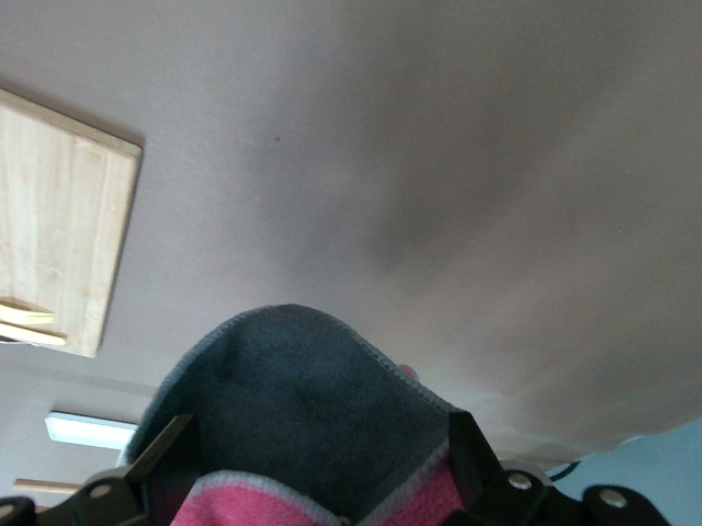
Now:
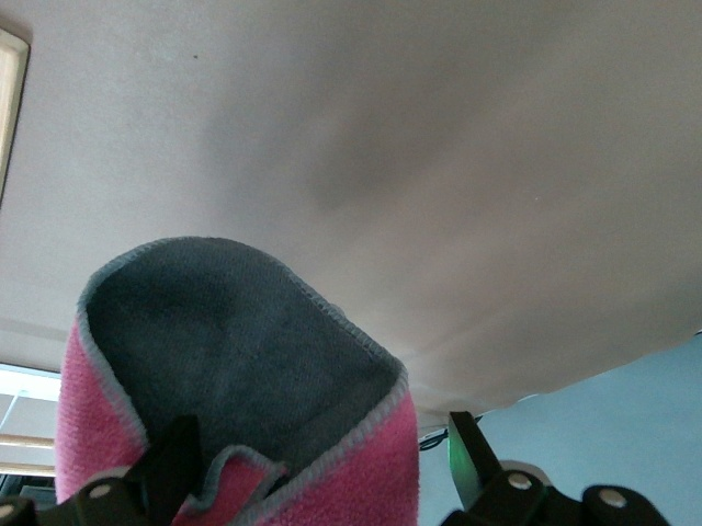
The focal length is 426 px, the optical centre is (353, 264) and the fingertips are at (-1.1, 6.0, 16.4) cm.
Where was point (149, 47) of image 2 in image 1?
[238, 137]
